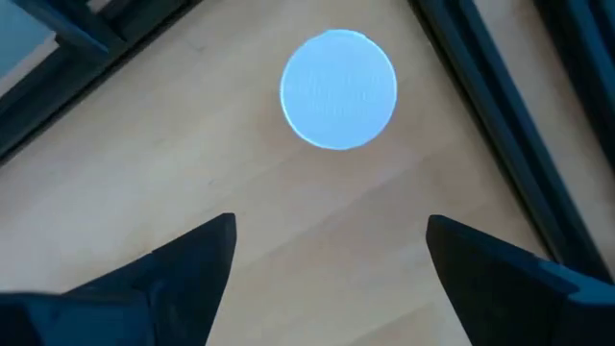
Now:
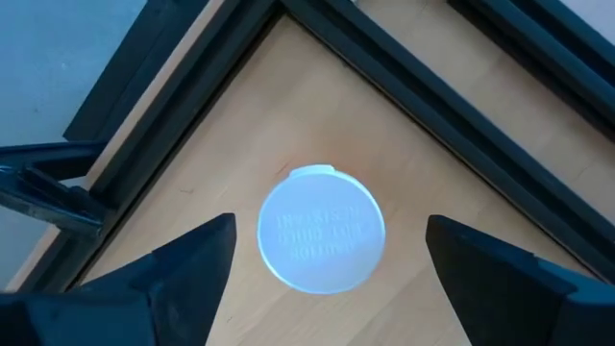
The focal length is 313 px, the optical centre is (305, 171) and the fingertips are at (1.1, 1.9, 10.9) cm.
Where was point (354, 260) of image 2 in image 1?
[361, 125]
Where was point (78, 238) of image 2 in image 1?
[77, 60]
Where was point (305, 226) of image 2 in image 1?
[328, 82]
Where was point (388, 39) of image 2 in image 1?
out of view
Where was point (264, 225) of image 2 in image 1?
[290, 74]
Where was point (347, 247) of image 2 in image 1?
[357, 113]
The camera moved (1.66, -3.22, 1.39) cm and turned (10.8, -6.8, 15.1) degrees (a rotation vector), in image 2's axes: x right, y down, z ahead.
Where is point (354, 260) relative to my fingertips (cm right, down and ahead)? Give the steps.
In image 1: (361, 125)
Lens distortion: small
Without the rotation = (361, 125) rotated by (-10.8, 6.8, -15.1) degrees = (392, 165)
Disparity in y = 165 − 260 = -95 px
Pixels from centre = 165 − 171 = -6 px
Depth = (focal length × move down − pixels from centre × move ahead) / disparity = (313 × (-3.22) − (-6) × 1.39) / (-95) = (-1007.86 − (-8.34)) / (-95) = -999.52 / (-95) = 10.5 cm
Right of the camera = (x − centre x) × depth / focal length = (354 − 305) × 10.5 / 313 = 1.6 cm
Down from the camera = (y − centre y) × depth / focal length = (260 − 171) × 10.5 / 313 = 3.0 cm
Offset = (right, down, depth) − fingertips = (1.6, 3.0, 10.5) − (1.1, 1.9, 10.9) = (0.5, 1.1, -0.4) cm
Between the fingers? yes
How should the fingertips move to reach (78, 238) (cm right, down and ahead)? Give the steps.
In image 1: (77, 60)
Lens distortion: small
Without the rotation = (77, 60) rotated by (-10.8, 6.8, -15.1) degrees = (124, 179)
Disparity in y = 179 − 238 = -59 px
Pixels from centre = 179 − 171 = 8 px
Depth = (focal length × move down − pixels from centre × move ahead) / disparity = (313 × (-3.22) − 8 × 1.39) / (-59) = (-1007.86 − 11.12) / (-59) = -1018.98 / (-59) = 17.3 cm
Right of the camera ≈ -12.7 cm
Down from the camera ≈ 3.8 cm
Offset = (right, down, depth) − fingertips = (-12.7, 3.8, 17.3) − (1.1, 1.9, 10.9) = (-13.8, 1.9, 6.4) cm
Between the fingers? no
